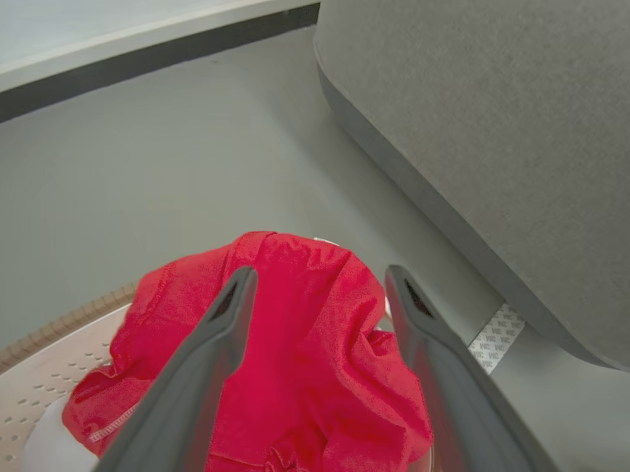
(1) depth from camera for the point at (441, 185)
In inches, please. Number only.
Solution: 13.8
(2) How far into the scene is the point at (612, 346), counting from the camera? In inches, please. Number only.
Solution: 11.4
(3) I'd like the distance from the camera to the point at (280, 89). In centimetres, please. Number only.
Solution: 57.3
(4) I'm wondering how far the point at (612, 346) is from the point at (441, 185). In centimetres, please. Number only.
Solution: 22.4
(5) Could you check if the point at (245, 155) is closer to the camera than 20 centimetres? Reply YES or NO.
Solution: NO
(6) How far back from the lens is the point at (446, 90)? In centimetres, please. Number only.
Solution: 29.7
